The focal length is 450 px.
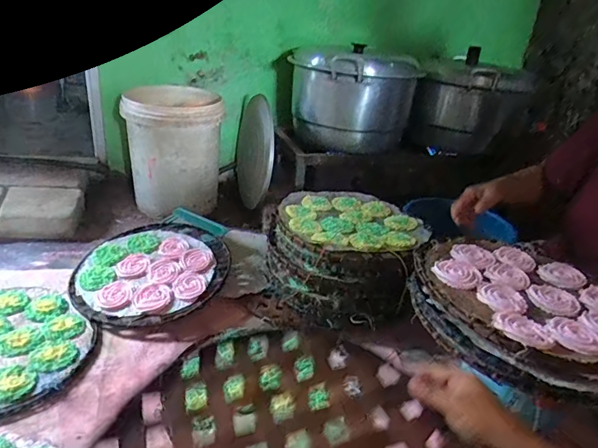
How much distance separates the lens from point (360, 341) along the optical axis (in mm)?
1002

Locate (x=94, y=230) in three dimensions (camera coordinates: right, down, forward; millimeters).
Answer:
(-613, 20, 1335)

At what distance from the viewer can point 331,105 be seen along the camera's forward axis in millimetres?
1417

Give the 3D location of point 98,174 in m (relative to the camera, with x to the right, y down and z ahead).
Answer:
(-0.714, -0.175, 1.586)

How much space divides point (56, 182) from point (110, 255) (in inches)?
20.07

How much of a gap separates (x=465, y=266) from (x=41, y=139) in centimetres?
223.3

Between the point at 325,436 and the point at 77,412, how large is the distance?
0.540 m

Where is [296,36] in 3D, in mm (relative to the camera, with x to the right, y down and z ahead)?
(-8, -700, 1656)

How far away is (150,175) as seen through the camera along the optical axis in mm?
1426

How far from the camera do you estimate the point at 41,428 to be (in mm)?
740

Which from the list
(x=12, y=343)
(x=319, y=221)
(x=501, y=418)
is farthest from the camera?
(x=319, y=221)

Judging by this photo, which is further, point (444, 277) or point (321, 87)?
point (321, 87)

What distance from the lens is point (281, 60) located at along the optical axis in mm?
1612

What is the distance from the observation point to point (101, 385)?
838mm

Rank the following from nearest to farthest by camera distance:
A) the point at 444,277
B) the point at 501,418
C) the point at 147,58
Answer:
1. the point at 501,418
2. the point at 444,277
3. the point at 147,58

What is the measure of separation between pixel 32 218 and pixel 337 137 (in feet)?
3.062

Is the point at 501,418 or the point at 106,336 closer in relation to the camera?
the point at 501,418

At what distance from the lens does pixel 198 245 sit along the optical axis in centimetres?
117.7

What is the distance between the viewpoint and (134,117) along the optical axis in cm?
132.3

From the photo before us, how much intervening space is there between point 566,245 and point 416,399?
3.184 ft

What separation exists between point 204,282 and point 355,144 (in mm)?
711

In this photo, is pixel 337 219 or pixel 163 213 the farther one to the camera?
pixel 163 213

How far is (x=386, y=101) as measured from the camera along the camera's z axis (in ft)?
4.673
